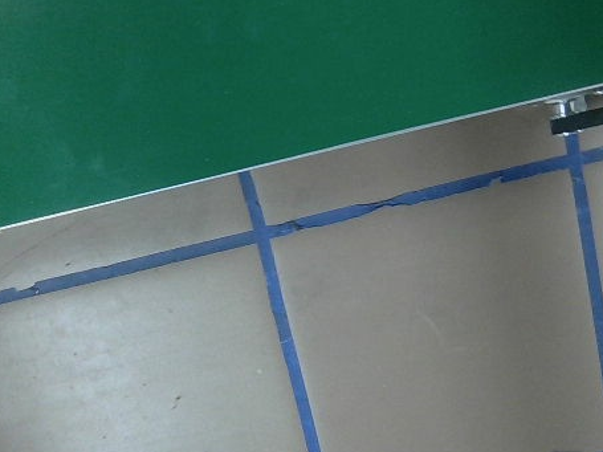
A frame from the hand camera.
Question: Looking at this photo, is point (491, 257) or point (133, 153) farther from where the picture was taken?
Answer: My answer is point (491, 257).

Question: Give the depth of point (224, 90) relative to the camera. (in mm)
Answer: About 378 mm from the camera.

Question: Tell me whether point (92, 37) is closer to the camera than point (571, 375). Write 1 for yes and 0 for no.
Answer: 1

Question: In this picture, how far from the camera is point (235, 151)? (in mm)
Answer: Roughly 381 mm from the viewpoint.

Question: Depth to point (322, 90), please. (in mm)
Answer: Depth: 377 mm.

